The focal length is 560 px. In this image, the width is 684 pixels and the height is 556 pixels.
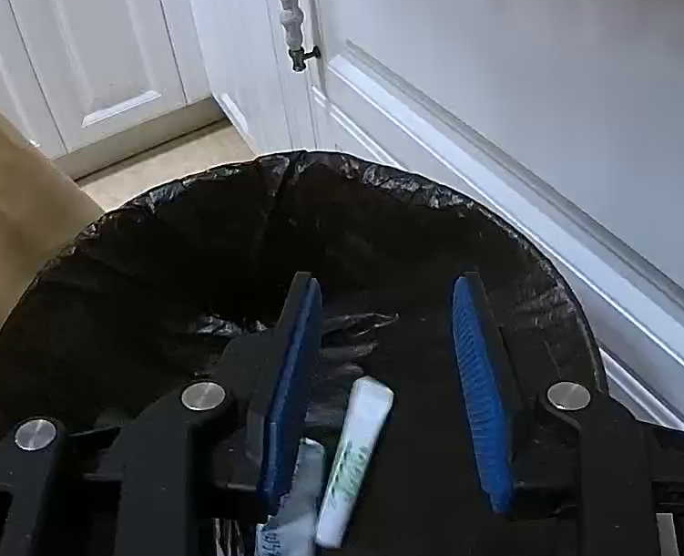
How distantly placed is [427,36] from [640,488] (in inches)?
13.64

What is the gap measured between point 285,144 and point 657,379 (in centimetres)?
61.1

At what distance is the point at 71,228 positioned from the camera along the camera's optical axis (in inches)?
14.04

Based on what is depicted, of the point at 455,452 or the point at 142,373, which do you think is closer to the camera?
the point at 455,452

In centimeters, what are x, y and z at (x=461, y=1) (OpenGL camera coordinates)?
(7.1, 16.3, -30.0)

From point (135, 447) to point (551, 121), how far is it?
11.03 inches

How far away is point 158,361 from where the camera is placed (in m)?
0.320

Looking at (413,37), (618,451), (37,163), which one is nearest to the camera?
(618,451)

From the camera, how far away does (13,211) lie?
29.2cm

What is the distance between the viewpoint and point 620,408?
0.076 meters

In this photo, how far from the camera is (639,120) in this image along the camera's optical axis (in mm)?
230

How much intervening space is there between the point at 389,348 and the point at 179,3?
0.968 metres

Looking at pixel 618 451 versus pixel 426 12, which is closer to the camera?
pixel 618 451

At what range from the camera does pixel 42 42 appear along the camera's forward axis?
0.907 meters

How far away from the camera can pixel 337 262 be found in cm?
32.8

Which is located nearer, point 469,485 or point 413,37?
point 469,485

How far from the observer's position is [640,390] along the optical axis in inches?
12.82

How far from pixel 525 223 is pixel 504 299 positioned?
0.133 meters

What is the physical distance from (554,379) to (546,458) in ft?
0.055

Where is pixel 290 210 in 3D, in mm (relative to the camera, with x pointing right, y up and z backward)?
(-29, 37, -308)

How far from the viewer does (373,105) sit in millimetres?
471

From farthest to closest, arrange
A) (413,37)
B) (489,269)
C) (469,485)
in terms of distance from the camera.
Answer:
1. (413,37)
2. (489,269)
3. (469,485)

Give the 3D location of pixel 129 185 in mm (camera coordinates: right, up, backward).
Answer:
(-459, 181, -1141)
